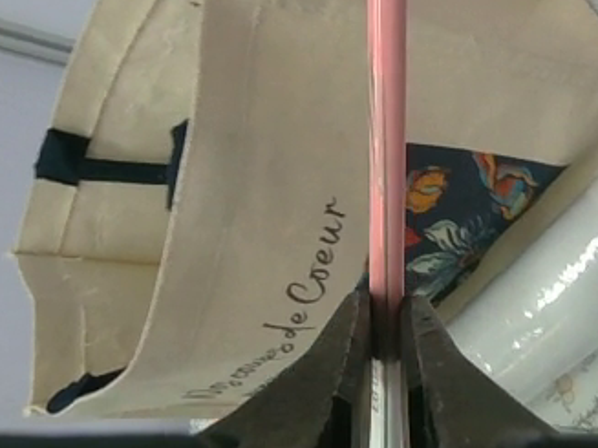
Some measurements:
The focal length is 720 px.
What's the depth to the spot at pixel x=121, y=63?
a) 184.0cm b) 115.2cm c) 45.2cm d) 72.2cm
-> c
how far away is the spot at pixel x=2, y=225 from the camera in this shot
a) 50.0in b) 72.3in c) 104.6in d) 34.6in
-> d
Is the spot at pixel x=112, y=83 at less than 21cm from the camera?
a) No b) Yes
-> a
